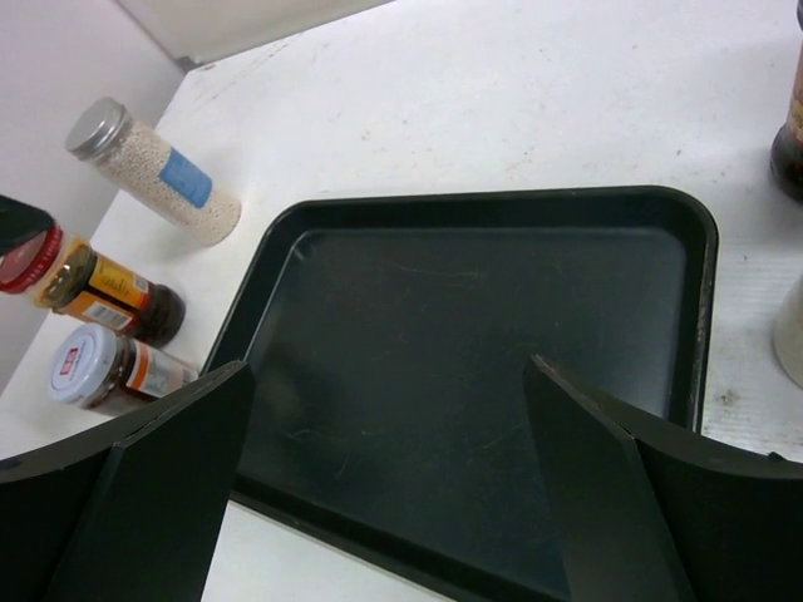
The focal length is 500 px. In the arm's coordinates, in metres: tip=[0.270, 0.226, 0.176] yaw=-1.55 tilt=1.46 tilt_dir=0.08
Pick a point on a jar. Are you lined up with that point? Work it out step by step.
Jar: pixel (123, 149)
Spot straight below the gripper: (531, 477)
Gap right in the picture ≈ -0.265 m
Gap up in the picture ≈ 0.268 m
Picture right, in the arm's axes = (cos(yaw), sin(yaw)) = (cos(-1.55), sin(-1.55)) = (0.021, -1.000)
Picture up, in the arm's axes = (-sin(yaw), cos(yaw)) = (1.000, 0.021)
Move = gap right × picture right + gap up × picture up = -0.265 × (0.021, -1.000) + 0.268 × (1.000, 0.021) = (0.262, 0.271) m
Goal = tip + move = (0.270, 0.226) + (0.262, 0.271) = (0.532, 0.497) m
Length of the move = √(0.262² + 0.271²) = 0.377 m
Lined up (within 0.02 m)? 0.377 ≥ 0.02, so no
